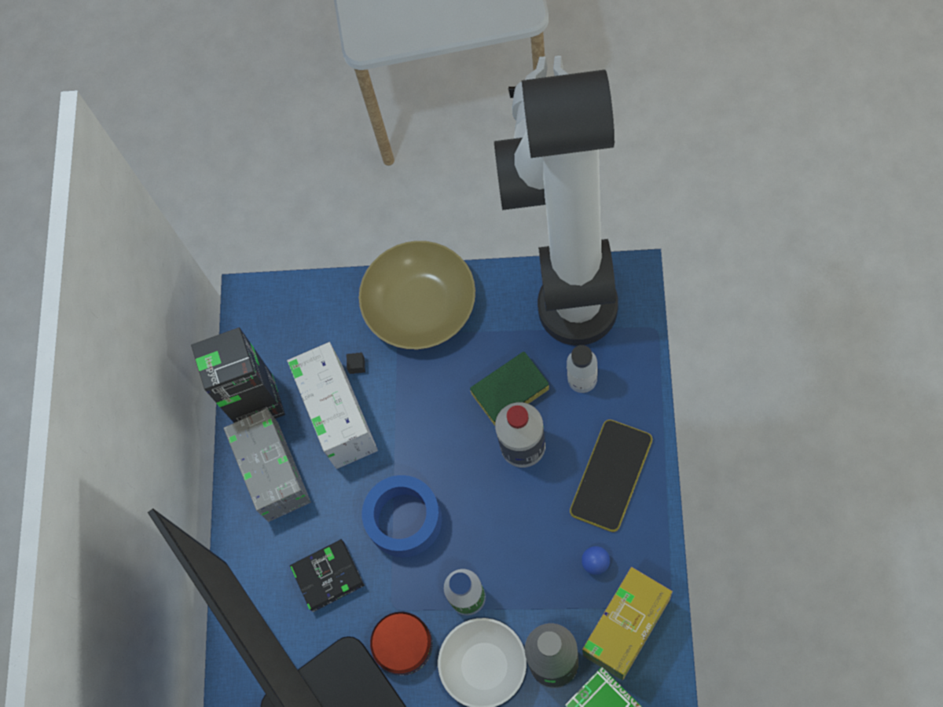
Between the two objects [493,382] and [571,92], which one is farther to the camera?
[493,382]

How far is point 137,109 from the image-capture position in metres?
3.330

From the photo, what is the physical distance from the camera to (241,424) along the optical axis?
193.9 centimetres

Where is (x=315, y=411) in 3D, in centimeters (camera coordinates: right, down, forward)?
(-22.3, 8.3, 191.1)

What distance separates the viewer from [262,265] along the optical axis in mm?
3154

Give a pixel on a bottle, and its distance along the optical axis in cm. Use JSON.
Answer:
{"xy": [520, 434], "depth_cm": 184.5}

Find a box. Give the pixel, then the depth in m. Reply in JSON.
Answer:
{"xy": [327, 575], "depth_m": 1.901}

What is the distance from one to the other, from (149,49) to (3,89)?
1.258 ft

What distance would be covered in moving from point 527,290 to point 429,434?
10.68 inches

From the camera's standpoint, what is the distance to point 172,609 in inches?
73.70

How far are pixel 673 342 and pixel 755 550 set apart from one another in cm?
49.6

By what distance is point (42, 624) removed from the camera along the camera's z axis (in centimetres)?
142.0

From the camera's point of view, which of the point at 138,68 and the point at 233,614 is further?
the point at 138,68

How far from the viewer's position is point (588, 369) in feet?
6.267

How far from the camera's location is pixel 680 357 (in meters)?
2.988

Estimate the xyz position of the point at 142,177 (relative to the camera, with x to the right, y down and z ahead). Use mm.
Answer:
(-804, -431, 3263)

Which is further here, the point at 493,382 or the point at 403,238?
the point at 403,238

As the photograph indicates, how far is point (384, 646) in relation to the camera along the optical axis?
1853 millimetres

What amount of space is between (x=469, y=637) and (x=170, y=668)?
1.365 feet
